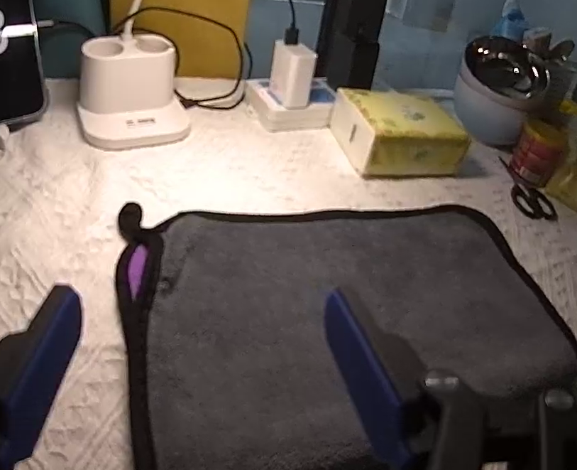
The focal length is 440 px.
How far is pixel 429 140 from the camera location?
0.393m

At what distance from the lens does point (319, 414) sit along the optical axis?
0.207m

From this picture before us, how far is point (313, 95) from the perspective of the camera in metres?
0.451

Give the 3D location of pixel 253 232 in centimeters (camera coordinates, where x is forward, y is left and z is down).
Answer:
(30.4, 2.5, -0.2)

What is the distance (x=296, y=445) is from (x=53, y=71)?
0.426 metres

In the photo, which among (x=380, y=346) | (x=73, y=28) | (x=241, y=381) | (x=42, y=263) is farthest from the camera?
(x=73, y=28)

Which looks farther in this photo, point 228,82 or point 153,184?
point 228,82

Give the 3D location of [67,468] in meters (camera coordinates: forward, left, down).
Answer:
(0.167, 0.097, 0.116)

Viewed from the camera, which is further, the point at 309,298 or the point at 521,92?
the point at 521,92

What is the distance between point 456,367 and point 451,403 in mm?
188

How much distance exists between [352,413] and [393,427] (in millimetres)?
142

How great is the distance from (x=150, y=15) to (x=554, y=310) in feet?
1.442

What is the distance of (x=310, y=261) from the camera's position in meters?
0.297

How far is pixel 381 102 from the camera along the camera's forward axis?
0.416 m

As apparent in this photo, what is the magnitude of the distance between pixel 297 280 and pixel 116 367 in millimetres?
125

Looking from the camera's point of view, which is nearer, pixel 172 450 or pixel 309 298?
pixel 172 450

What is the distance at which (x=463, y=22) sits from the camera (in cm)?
216.2

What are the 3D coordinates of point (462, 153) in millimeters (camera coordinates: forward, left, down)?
(418, -182, -77)

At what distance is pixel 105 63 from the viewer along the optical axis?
0.342 m

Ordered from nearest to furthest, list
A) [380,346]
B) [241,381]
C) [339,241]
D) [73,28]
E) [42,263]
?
[380,346] → [241,381] → [42,263] → [339,241] → [73,28]

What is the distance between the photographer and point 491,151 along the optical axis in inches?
19.83

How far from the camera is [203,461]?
0.174m

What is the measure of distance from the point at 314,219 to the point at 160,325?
15.0 centimetres
